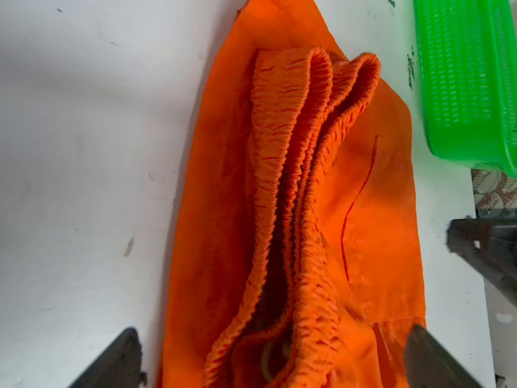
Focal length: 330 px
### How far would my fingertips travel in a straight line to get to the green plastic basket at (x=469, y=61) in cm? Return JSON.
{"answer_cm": 44.9}

